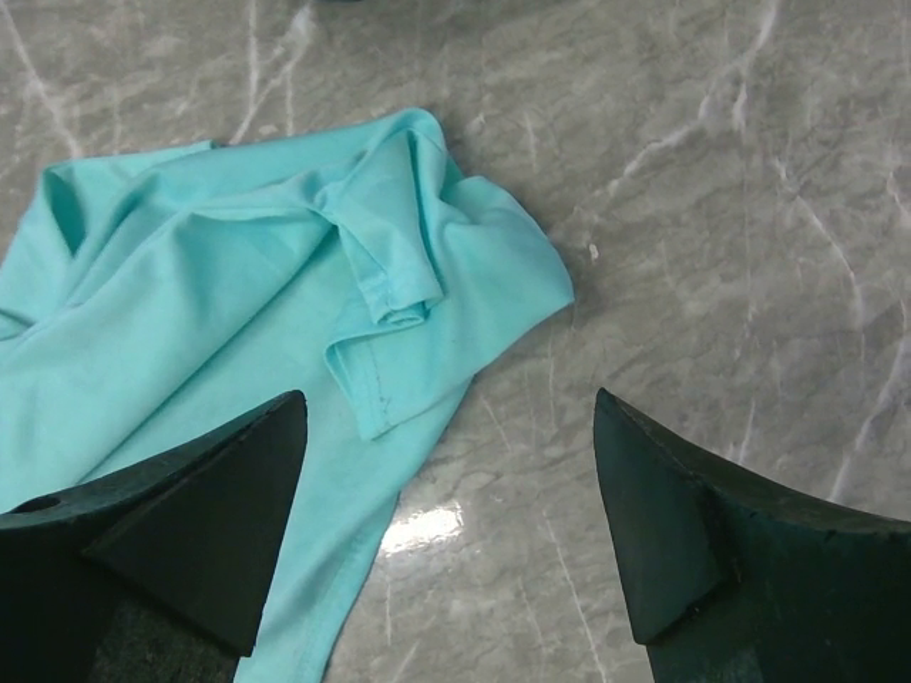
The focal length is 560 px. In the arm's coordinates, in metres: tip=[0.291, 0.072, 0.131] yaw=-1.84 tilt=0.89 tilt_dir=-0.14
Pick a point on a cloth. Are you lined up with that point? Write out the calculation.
Cloth: at (185, 285)
Where the gripper would land if it went straight down: (498, 379)
Error right in the image ≈ -0.130 m
Error up in the image ≈ 0.042 m
Image right, in the arm's axes = (cos(yaw), sin(yaw)) = (cos(-1.84), sin(-1.84)) = (-0.266, -0.964)
Image up, in the arm's axes = (-sin(yaw), cos(yaw)) = (0.964, -0.266)
Move = error right * image right + error up * image up = -0.130 * (-0.266, -0.964) + 0.042 * (0.964, -0.266) = (0.075, 0.114) m
Target = tip + move = (0.291, 0.072) + (0.075, 0.114) = (0.366, 0.186) m
Distance to move = sqrt(0.075^2 + 0.114^2) = 0.136 m
Lined up (within 0.02 m)? 0.136 >= 0.02, so no
